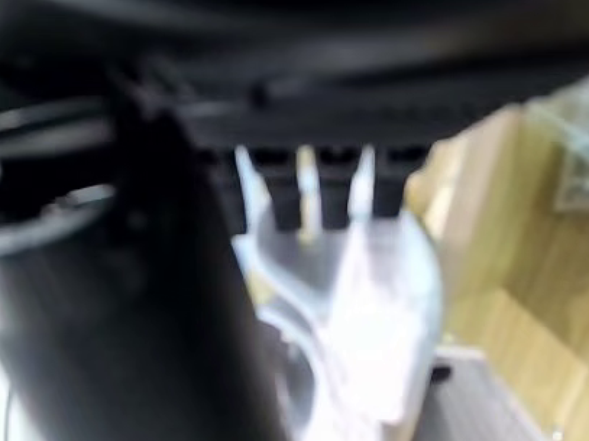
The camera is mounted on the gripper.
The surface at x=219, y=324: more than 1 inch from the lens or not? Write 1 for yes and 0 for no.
1
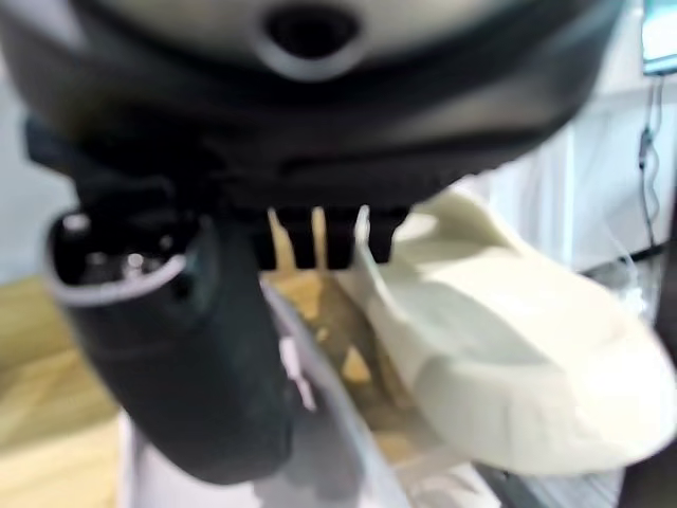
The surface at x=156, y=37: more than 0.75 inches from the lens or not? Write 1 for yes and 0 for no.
1
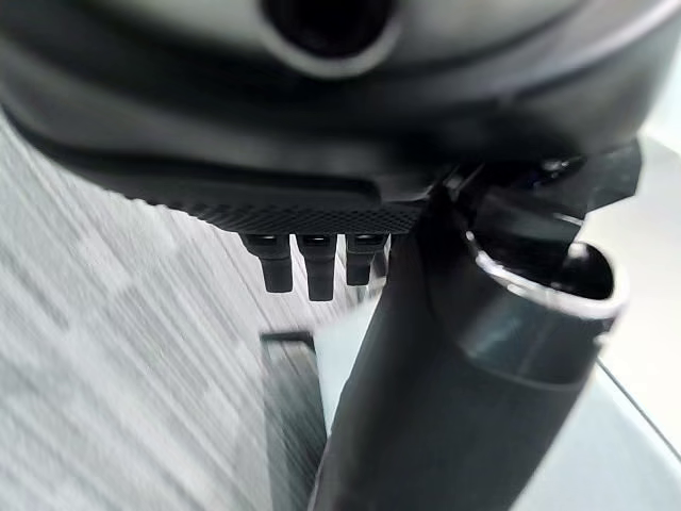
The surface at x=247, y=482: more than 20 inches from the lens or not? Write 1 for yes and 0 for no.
1
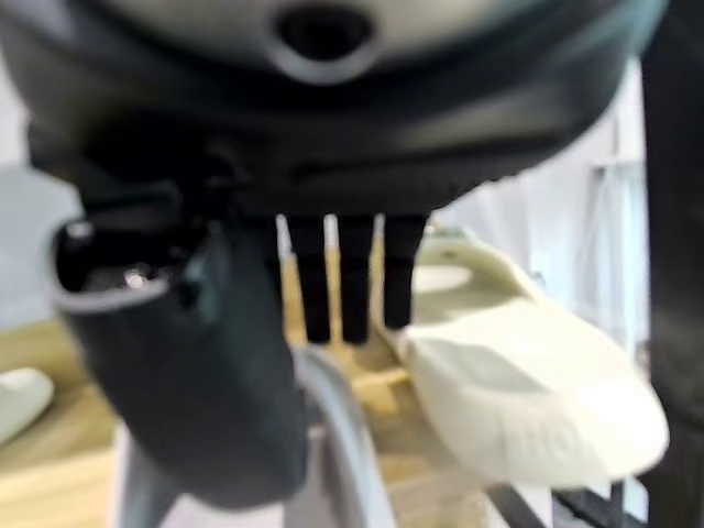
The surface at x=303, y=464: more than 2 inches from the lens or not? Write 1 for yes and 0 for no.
1
